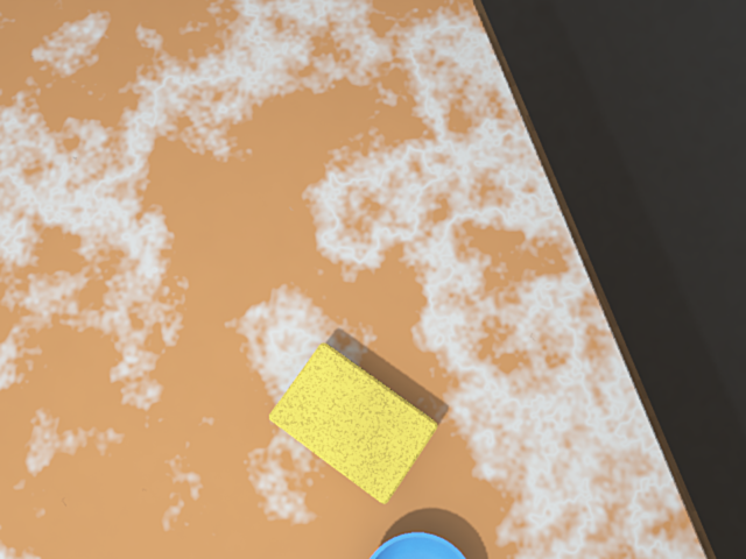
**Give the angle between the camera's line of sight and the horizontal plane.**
81 degrees

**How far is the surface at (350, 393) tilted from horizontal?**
0 degrees

